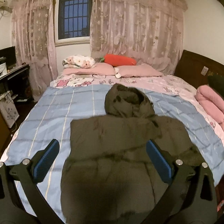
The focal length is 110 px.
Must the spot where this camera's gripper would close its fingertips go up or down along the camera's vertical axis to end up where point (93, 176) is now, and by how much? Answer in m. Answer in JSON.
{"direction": "down", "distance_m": 0.182}

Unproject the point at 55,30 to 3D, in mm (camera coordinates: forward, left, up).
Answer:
(1146, 872, 1324)

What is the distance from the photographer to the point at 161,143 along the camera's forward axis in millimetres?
406

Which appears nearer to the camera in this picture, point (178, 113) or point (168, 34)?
point (178, 113)

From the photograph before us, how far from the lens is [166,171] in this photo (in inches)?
2.63

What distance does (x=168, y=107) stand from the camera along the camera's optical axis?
2.402 ft

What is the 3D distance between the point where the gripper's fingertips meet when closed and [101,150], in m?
0.264

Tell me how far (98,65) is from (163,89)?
0.866m

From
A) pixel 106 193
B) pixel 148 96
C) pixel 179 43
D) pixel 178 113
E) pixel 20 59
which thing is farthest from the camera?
pixel 179 43

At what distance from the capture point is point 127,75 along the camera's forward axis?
1.227 meters

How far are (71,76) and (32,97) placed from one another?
1.091 metres

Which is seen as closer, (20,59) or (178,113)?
(178,113)

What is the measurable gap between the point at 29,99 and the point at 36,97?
0.461 ft

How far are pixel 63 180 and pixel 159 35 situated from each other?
6.772 feet

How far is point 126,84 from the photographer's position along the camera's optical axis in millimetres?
1059

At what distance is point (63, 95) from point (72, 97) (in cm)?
10.1

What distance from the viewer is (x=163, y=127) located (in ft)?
1.599

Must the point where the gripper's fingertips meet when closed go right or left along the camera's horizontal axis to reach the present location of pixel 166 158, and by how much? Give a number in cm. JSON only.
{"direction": "right", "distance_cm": 6.0}

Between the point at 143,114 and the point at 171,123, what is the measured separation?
0.555 feet

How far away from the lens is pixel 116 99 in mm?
597

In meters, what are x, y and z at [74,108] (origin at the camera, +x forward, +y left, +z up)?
(0.645, 0.234, 0.023)

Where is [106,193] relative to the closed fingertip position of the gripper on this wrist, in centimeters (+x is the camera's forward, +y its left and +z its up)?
(12.4, -0.1, -21.9)

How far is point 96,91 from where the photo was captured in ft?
2.777

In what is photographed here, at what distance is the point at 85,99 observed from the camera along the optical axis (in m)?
0.741

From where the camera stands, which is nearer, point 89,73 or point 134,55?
point 89,73

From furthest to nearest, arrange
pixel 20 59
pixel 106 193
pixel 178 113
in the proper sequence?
pixel 20 59 → pixel 178 113 → pixel 106 193

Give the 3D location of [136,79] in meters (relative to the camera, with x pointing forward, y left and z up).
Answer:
(1.225, -0.306, 0.393)
